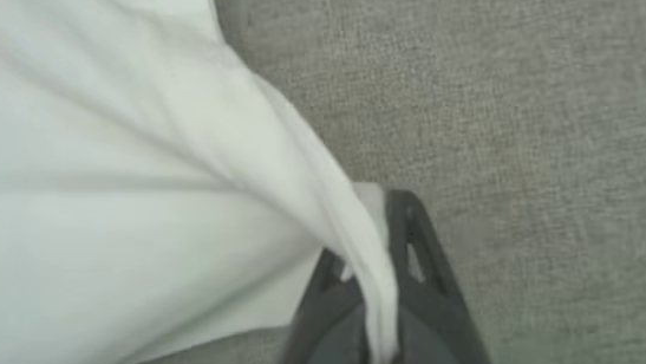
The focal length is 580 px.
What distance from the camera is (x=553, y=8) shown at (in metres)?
0.14

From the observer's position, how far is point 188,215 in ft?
0.41

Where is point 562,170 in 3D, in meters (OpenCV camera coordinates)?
(0.057, -0.003, 0.135)

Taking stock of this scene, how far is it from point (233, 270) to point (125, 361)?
0.124 ft

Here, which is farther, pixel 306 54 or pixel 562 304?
pixel 306 54

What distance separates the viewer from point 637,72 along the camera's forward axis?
0.13 metres

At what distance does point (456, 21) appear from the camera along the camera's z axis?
0.475ft

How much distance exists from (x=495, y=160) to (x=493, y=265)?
25 millimetres

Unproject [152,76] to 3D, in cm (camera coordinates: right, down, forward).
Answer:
(-3.6, -2.3, 12.5)

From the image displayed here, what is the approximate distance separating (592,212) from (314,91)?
7.4cm

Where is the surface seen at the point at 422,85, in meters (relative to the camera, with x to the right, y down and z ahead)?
(0.025, -0.024, 0.144)

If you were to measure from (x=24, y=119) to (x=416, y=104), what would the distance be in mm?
93

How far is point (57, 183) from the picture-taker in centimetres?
13.4

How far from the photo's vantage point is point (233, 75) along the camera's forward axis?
120mm

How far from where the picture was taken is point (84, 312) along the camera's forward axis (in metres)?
0.13

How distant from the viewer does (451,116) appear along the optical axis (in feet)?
0.47

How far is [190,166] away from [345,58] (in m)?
0.05

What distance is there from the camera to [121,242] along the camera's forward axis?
5.09 inches
